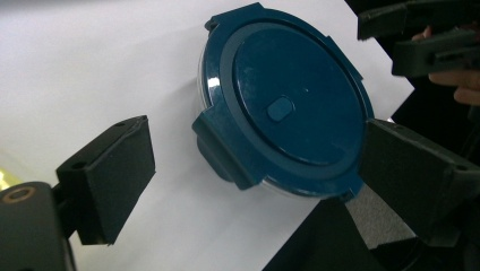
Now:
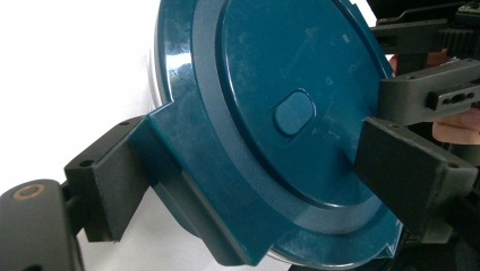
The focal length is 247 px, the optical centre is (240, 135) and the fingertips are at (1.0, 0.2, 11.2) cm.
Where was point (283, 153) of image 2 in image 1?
[273, 131]
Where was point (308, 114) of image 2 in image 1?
[289, 109]
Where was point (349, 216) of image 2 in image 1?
[322, 170]
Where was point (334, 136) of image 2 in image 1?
[309, 120]
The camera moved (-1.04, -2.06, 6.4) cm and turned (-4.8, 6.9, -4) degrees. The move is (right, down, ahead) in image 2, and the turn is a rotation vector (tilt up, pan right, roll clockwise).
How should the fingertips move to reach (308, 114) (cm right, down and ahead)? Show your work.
Same point in image 1: (289, 109)
Lens distortion: small
Corrected for the turn = (289, 109) rotated by (4.8, -6.9, 4) degrees = (261, 91)
Shift in x = 261 - 308 = -47 px
Pixels from centre = 261 - 240 = 21 px
Depth = (focal length * move right - pixels from centre * move ahead) / shift = (247 * (-1.04) - 21 * 6.4) / (-47) = (-256.88 - 134.4) / (-47) = -391.28 / (-47) = 8.3 cm
Right of the camera = (x - centre x) * depth / focal length = (308 - 240) * 8.3 / 247 = 2.3 cm
Down from the camera = (y - centre y) * depth / focal length = (114 - 135) * 8.3 / 247 = -0.7 cm
From the fingertips = (right, down, depth) - fingertips = (2.3, -0.7, 8.3) - (1.0, 0.2, 11.2) = (1.3, -0.9, -2.9) cm
Would the fingertips close on that exact spot? maybe
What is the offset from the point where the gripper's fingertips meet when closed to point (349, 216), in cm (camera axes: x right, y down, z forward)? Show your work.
Same point in image 1: (322, 170)
Lens distortion: small
Corrected for the turn = (322, 170) rotated by (4.8, -6.9, 4) degrees = (288, 153)
Shift in y = 153 - 216 = -63 px
Pixels from centre = 153 - 135 = 18 px
Depth = (focal length * move down - pixels from centre * move ahead) / shift = (247 * (-2.06) - 18 * 6.4) / (-63) = (-508.82 - 115.2) / (-63) = -624.02 / (-63) = 9.9 cm
Right of the camera = (x - centre x) * depth / focal length = (349 - 240) * 9.9 / 247 = 4.4 cm
Down from the camera = (y - centre y) * depth / focal length = (216 - 135) * 9.9 / 247 = 3.2 cm
From the fingertips = (right, down, depth) - fingertips = (4.4, 3.2, 9.9) - (1.0, 0.2, 11.2) = (3.4, 3.0, -1.3) cm
Would the fingertips close on that exact spot? no
